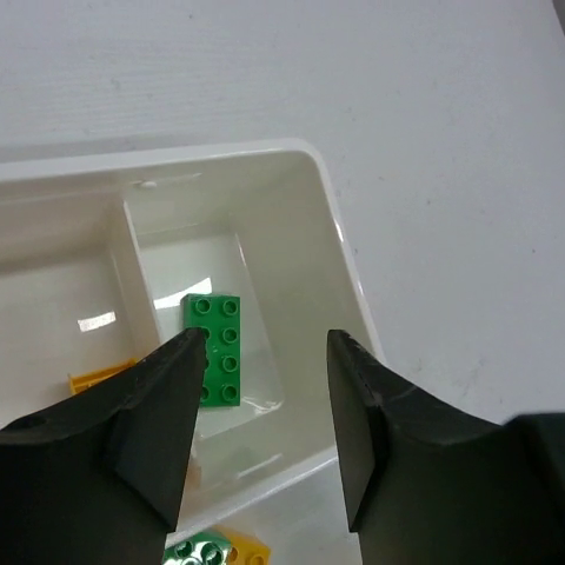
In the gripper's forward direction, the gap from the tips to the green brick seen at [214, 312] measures 7.4 cm.
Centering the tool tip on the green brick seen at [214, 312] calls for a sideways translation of 3.7 cm to the left.
